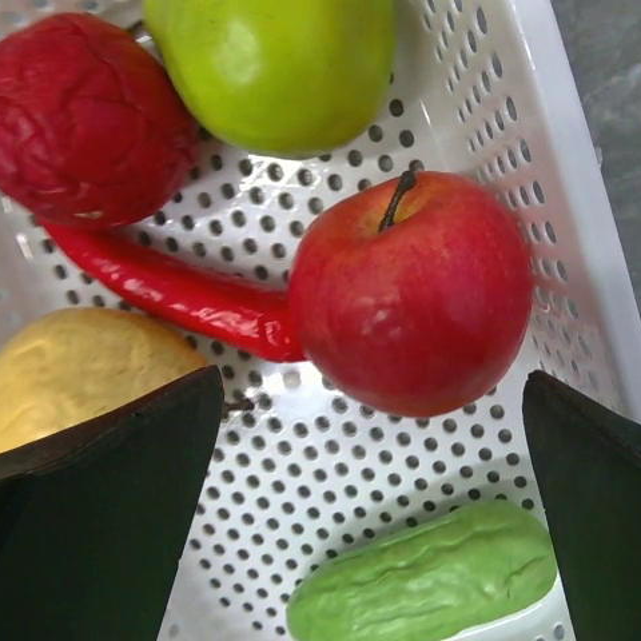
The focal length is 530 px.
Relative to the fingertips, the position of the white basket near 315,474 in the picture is lower.
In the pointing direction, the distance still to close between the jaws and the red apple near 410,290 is 13 mm.
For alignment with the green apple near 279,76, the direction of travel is left.
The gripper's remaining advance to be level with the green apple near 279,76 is 59 mm.
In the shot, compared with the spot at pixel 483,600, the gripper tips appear higher.
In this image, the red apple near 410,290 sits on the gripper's right.
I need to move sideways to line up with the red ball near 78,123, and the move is 84 mm to the left.
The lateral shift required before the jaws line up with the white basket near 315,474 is 28 mm to the left.
